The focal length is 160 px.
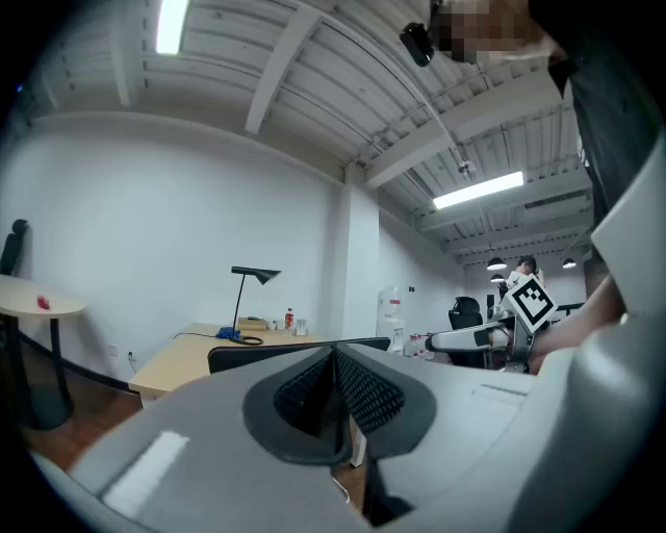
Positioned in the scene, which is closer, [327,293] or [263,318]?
[263,318]

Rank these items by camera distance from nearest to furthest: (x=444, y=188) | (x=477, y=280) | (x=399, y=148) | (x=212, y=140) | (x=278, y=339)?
(x=278, y=339)
(x=212, y=140)
(x=399, y=148)
(x=444, y=188)
(x=477, y=280)

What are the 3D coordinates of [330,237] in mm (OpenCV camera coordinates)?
(-27, -327, 1891)

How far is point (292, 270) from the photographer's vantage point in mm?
1573

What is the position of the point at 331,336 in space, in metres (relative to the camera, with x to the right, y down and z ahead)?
(-0.013, 0.791, 1.613)

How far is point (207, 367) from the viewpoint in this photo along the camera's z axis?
1.433 ft

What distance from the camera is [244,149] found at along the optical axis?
1.355 metres

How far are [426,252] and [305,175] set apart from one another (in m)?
3.138

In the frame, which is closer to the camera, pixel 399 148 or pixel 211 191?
pixel 211 191

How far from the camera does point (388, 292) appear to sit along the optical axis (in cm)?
215.5

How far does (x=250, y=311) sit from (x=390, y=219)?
2604mm

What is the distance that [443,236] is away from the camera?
4038 millimetres

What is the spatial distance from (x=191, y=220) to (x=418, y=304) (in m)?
3.739

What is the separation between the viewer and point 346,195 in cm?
196.5

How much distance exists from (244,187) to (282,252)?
0.770m

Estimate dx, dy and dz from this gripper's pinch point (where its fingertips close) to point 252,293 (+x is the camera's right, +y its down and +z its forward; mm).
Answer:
(-737, 207, 1207)

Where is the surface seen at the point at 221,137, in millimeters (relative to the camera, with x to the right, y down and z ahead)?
(-1218, -1386, 1204)

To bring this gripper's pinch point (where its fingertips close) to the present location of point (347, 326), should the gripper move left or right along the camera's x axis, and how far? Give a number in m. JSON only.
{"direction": "right", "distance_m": 0.142}

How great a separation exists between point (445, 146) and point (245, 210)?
2188 millimetres

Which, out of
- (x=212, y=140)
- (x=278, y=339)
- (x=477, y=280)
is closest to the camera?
(x=278, y=339)

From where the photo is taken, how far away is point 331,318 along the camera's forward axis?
168.6 cm

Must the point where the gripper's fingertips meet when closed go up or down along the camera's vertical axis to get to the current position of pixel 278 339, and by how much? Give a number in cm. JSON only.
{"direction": "down", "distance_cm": 48.2}

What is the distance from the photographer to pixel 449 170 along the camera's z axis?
1868 millimetres

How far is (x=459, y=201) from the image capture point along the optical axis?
65.82 inches

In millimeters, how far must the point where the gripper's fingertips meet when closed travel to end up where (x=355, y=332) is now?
1669

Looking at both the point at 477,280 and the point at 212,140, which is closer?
the point at 212,140

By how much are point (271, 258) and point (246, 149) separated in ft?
4.195
